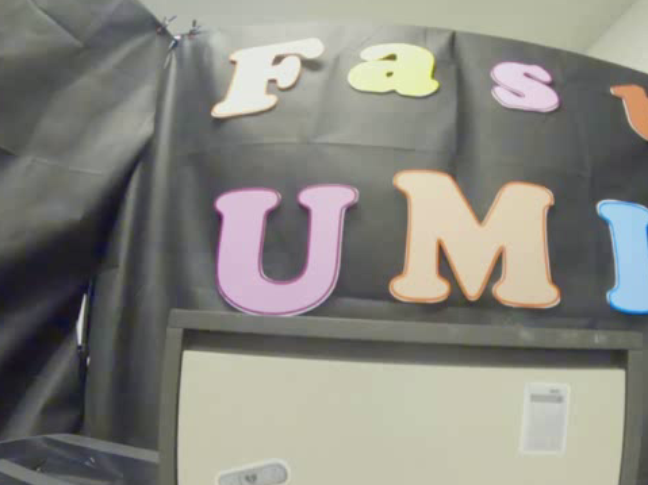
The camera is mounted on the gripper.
**Depth estimate for the point at <236, 376>, please.**
0.300 metres

**Which object, the point at <227, 138> or the point at <54, 292>, has more distance to the camera?**
The point at <227, 138>

**Estimate depth: the point at <315, 284>.**
0.835 metres

**Between the point at <99, 301> and the point at <590, 41>, which is at greater depth?**
The point at <590, 41>

**Report the point-to-point distance between the point at <315, 284> and the point at <99, 301>.**
0.469 metres

